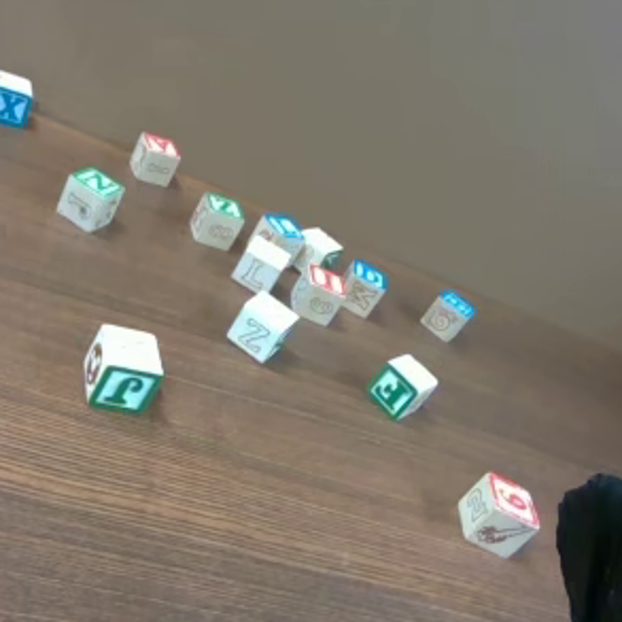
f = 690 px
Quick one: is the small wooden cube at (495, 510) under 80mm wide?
Yes.
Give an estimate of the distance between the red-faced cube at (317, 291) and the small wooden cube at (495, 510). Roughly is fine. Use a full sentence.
The estimated distance from the small wooden cube at (495, 510) to the red-faced cube at (317, 291) is 191mm.
